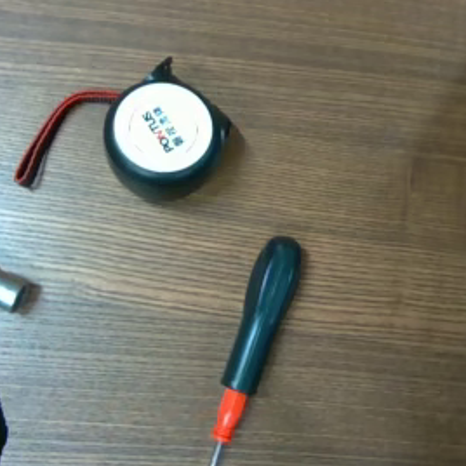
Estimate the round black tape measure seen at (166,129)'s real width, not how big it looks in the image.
Approximately 2.1 inches.
